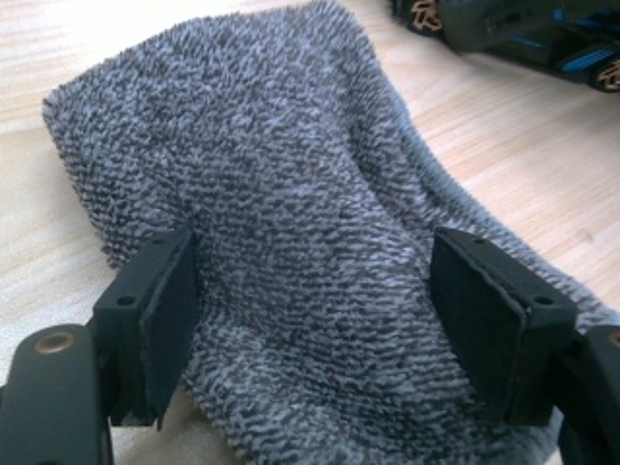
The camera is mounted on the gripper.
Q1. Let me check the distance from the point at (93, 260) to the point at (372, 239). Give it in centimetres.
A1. Approximately 7.6cm.

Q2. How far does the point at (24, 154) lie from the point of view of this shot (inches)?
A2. The camera is 4.7in from the point at (24, 154).

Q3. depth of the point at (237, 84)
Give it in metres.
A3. The point at (237, 84) sits about 0.098m away.

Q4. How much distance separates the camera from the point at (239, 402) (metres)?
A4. It's roughly 0.080m from the lens.

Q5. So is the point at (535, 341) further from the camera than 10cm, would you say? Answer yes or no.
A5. no

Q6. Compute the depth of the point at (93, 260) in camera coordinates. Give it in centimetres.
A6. 11.1cm or so.

